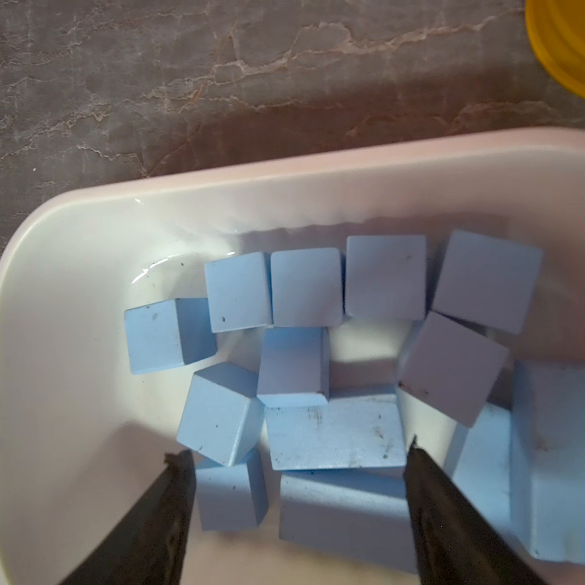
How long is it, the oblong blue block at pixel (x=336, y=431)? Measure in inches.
2.3 inches
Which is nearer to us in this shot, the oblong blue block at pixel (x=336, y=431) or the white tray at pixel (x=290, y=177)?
The white tray
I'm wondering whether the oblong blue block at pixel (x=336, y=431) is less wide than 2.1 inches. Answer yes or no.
Yes
